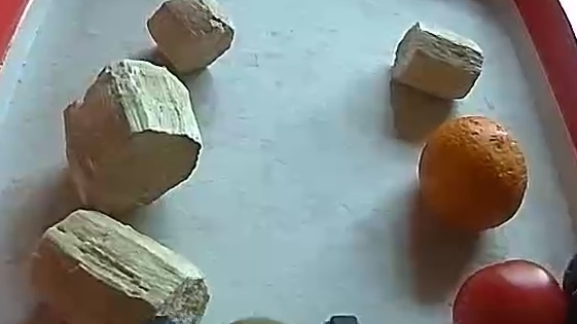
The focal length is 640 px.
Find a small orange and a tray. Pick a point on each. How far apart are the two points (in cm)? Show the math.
Small orange: pixel (471, 168), depth ≈ 17.3 cm
Tray: pixel (299, 214), depth ≈ 18.2 cm
Offset across the image ≈ 5.1 cm
Depth offset = 18.2 − 17.3 = 0.9 cm
Distance = √(offset across the image² + depth offset²) = √(5.1² + 0.9²) = 5.2 cm
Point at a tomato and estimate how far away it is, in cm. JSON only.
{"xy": [511, 307], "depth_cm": 14.7}
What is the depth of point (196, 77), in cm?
20.6
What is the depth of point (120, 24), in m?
0.214
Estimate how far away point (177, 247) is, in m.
0.167
